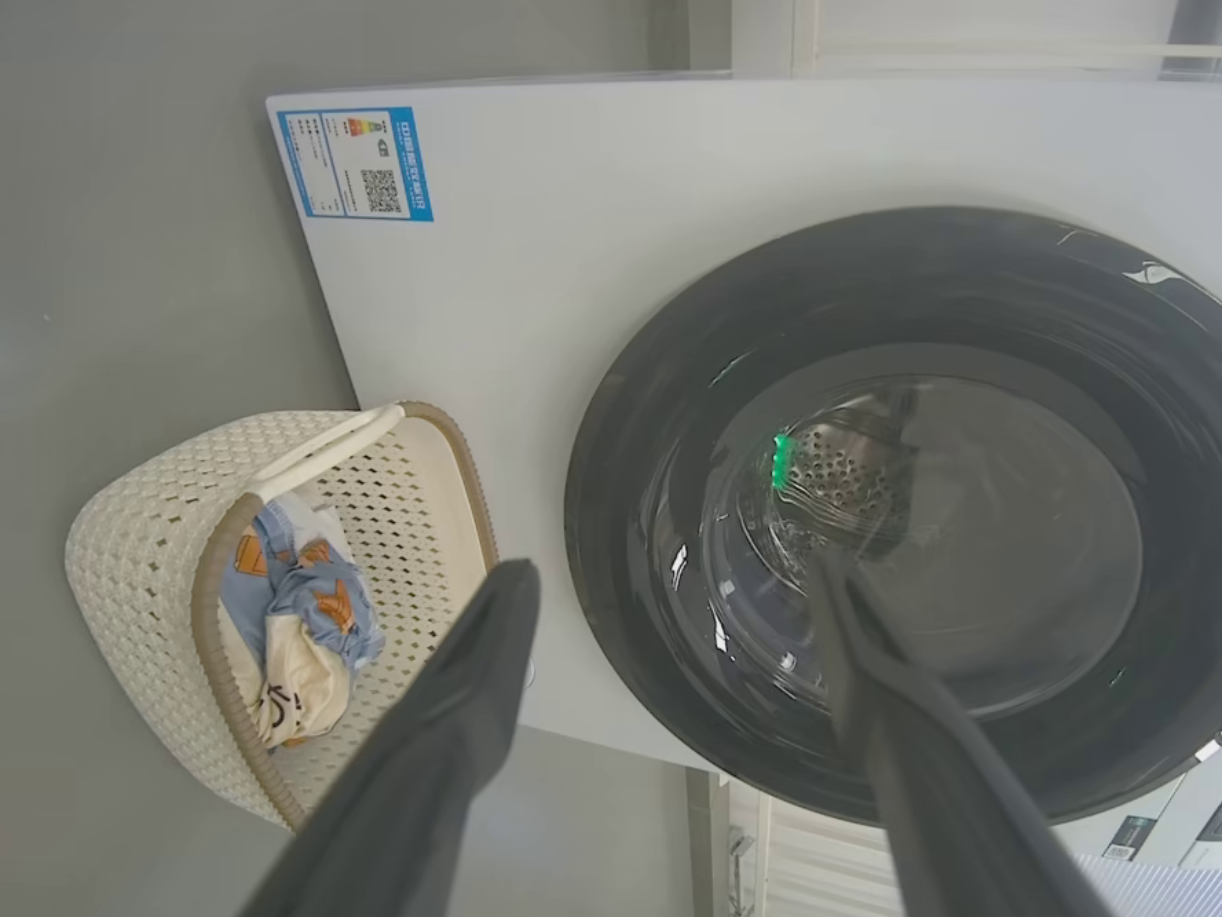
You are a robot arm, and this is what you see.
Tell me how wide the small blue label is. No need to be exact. about 6 cm
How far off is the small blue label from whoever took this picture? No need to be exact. about 42 cm
